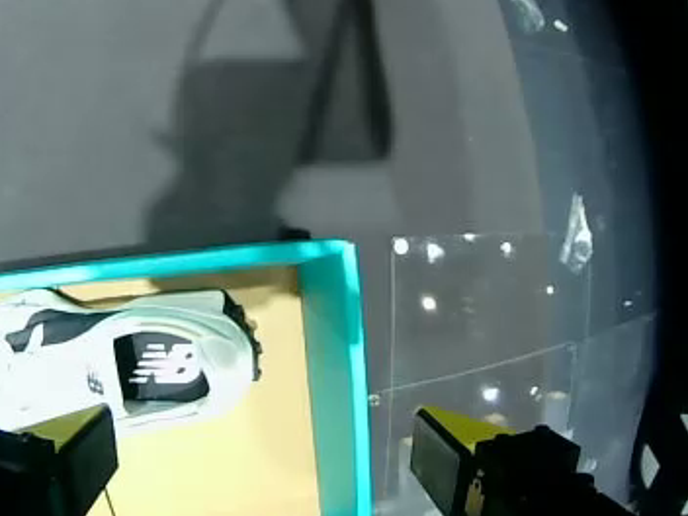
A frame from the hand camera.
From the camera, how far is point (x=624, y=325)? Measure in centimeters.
149.5 centimeters
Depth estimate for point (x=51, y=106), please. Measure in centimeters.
28.7 centimeters
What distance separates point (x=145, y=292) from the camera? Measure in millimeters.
316 millimeters
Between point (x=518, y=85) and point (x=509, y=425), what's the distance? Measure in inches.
15.5 inches
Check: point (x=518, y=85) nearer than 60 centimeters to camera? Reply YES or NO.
YES
